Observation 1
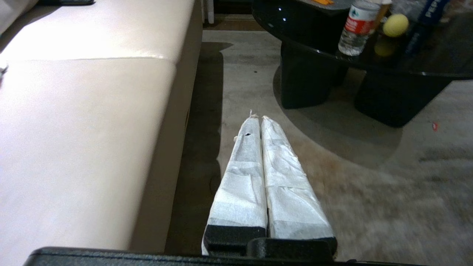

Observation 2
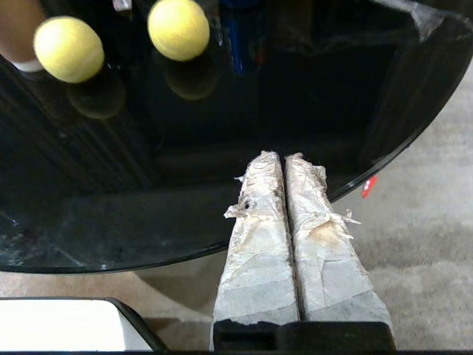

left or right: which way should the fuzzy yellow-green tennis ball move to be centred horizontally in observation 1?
Left
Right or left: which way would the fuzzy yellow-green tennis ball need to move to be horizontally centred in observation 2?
Right
